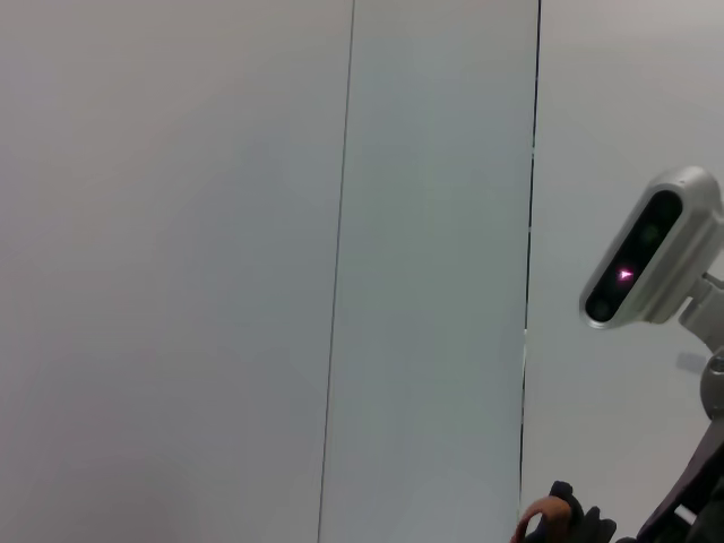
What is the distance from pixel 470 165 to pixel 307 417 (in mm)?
359

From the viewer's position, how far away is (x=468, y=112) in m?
0.82

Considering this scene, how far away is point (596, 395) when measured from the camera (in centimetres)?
84.0

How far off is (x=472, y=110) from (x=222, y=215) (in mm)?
360

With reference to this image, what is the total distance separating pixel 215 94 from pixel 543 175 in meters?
0.46

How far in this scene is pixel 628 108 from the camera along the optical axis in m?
0.82

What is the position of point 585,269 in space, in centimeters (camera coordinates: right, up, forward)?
(28.3, 0.6, 85.0)

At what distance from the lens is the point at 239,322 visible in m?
0.63

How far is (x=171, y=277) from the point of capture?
0.59m

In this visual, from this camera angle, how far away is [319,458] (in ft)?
2.27

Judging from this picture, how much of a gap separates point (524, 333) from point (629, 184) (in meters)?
0.22

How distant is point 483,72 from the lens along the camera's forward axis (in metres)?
0.83

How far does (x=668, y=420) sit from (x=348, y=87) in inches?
20.36

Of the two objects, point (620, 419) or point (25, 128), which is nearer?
point (25, 128)

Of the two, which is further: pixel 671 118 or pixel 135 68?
pixel 671 118

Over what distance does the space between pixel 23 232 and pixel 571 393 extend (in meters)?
0.64

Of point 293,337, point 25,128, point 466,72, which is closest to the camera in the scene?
point 25,128

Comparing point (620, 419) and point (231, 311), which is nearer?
point (231, 311)

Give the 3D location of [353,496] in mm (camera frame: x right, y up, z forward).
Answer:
(-1, -231, 721)

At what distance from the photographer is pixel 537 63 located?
2.956 feet

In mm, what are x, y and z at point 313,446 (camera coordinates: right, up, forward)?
(-40, -171, 687)

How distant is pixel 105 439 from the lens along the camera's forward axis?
1.827ft

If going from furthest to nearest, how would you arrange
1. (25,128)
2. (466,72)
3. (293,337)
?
(466,72), (293,337), (25,128)
